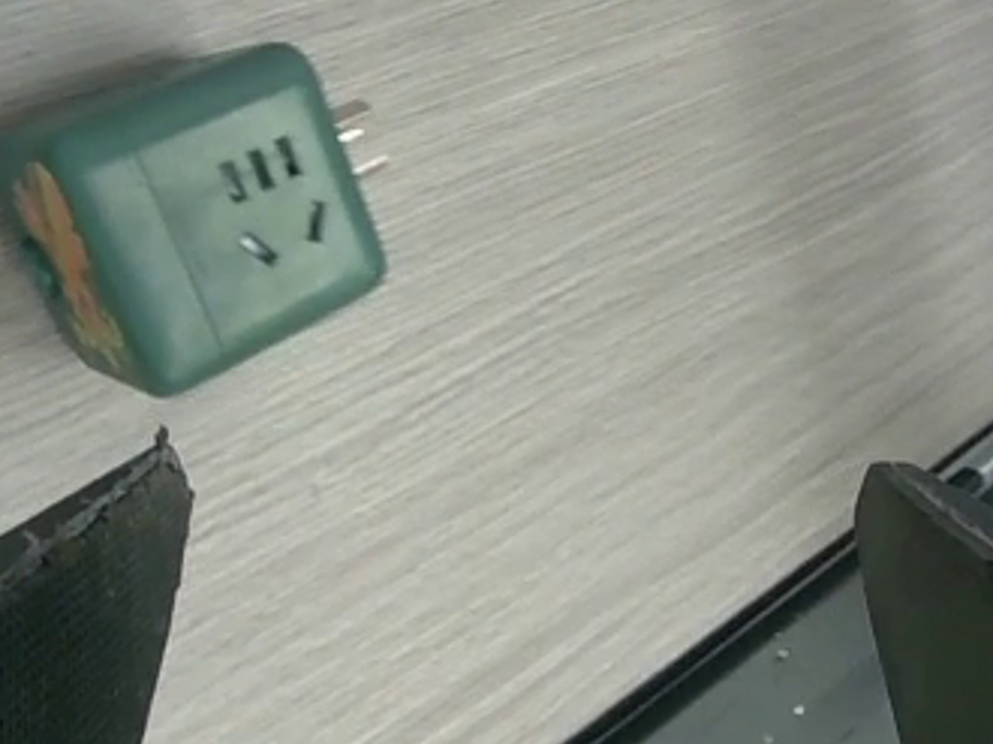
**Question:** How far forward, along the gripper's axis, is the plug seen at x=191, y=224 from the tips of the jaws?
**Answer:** 0.079 meters

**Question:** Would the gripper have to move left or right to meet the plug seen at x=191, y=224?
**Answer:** left

